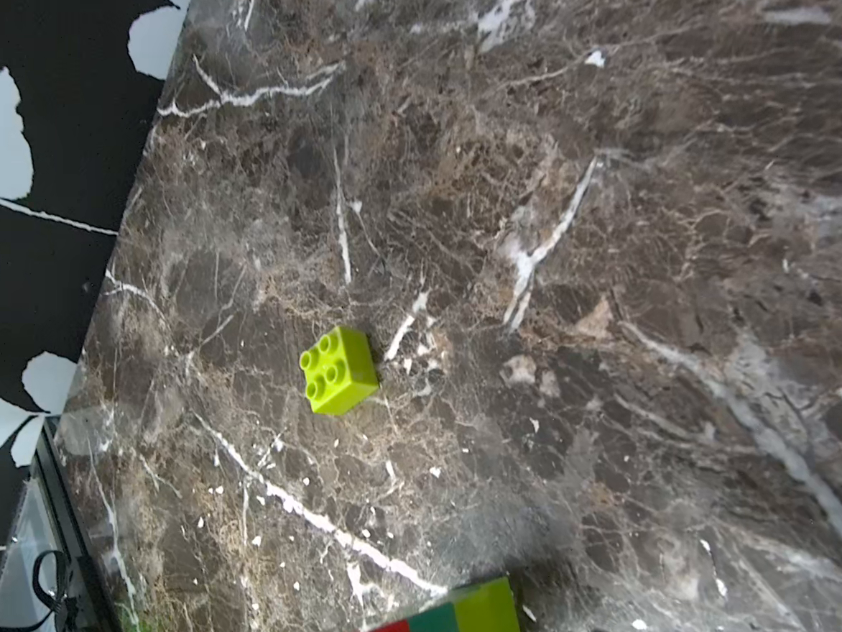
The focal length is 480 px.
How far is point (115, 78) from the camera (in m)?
0.48
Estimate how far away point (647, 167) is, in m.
0.18
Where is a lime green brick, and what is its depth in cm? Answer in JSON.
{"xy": [338, 367], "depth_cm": 23.6}
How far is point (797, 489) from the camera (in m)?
0.14
